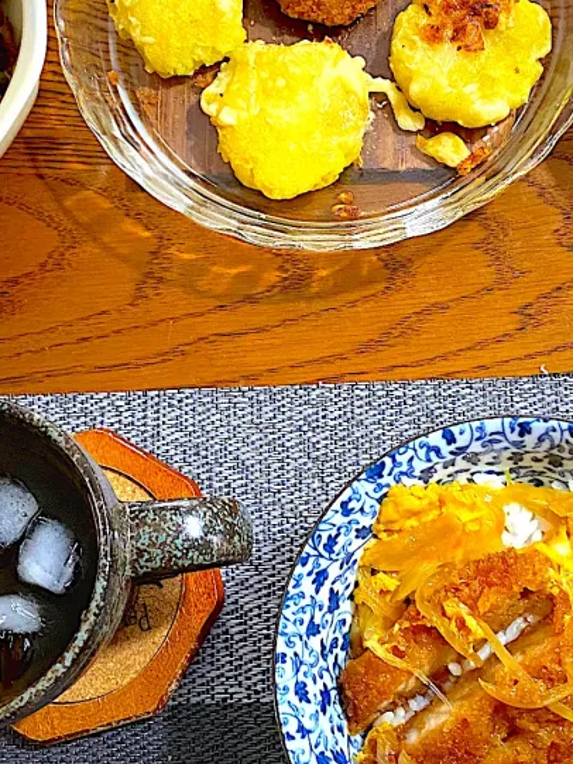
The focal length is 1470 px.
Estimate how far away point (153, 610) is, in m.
0.449
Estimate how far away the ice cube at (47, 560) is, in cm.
39.2
